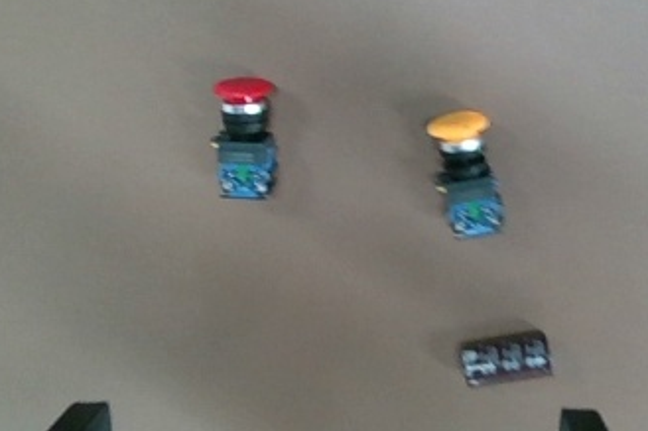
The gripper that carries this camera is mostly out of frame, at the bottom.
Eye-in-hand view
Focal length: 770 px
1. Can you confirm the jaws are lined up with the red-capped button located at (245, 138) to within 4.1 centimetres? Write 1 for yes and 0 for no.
0
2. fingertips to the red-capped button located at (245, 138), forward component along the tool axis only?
Still 347 millimetres.
